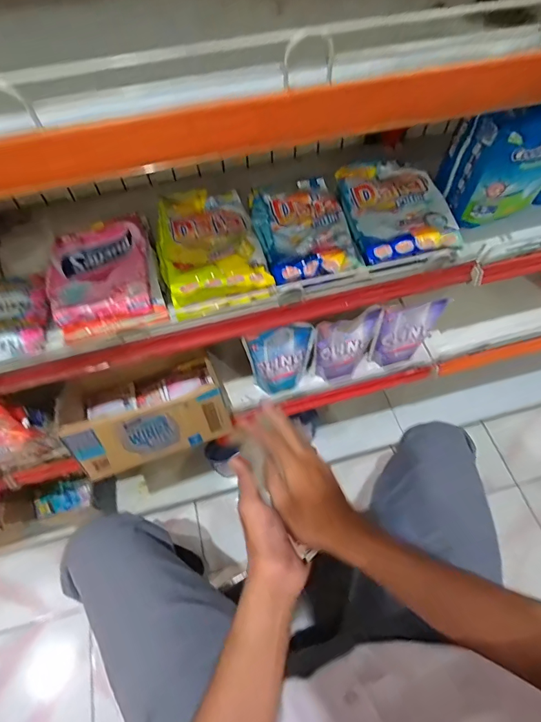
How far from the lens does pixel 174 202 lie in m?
0.635

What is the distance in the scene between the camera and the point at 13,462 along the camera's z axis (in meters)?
0.677

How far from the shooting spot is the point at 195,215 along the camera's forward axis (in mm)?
631

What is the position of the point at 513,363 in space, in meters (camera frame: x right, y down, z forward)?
(0.833, 0.008, 1.321)

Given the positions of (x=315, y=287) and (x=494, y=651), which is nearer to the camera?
(x=494, y=651)

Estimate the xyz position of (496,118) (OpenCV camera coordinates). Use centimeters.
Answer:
(30.0, -32.1, 51.1)

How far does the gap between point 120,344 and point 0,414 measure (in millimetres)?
217

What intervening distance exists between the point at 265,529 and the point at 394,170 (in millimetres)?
607

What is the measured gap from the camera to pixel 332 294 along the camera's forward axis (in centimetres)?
59.0

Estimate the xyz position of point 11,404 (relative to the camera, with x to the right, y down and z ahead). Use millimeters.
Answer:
(-396, 67, 589)

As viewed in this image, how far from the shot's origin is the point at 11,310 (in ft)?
1.867

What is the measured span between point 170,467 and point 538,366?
1.237 metres

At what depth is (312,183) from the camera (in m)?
0.690

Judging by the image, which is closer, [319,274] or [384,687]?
[384,687]

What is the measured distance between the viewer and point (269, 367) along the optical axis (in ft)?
2.302

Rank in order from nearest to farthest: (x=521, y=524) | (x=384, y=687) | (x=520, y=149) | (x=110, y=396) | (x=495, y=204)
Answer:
(x=384, y=687) < (x=520, y=149) < (x=495, y=204) < (x=110, y=396) < (x=521, y=524)

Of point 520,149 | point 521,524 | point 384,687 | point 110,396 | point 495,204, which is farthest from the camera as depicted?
point 521,524

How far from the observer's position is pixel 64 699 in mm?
920

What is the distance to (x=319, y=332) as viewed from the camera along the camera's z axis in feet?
2.185

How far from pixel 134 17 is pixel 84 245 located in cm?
29.9

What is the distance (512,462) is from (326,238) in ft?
3.325

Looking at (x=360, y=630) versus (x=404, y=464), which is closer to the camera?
(x=360, y=630)

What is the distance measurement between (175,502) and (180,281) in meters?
0.728
